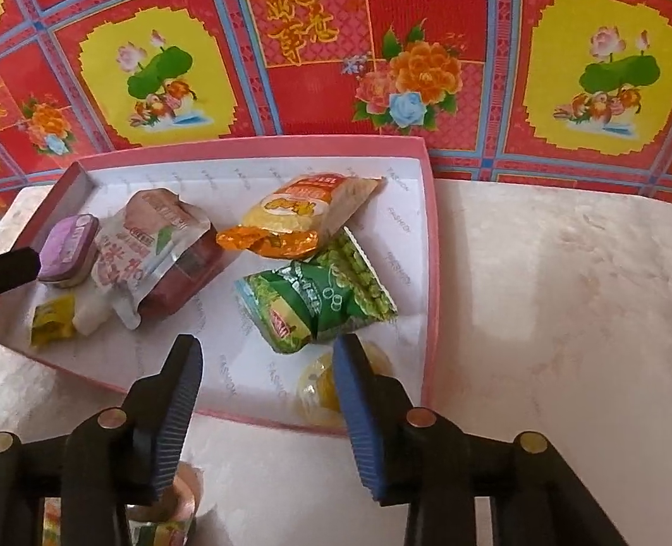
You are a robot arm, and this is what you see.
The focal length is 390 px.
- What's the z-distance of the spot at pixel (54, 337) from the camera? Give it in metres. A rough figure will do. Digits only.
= 0.19
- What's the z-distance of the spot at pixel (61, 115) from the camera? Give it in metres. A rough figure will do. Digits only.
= 0.24
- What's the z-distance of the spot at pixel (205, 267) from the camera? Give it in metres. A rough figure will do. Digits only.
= 0.21
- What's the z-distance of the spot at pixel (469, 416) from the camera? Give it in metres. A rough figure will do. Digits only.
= 0.16
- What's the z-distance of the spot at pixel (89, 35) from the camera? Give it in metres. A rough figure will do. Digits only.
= 0.18
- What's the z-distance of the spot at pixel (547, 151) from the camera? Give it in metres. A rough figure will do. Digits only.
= 0.22
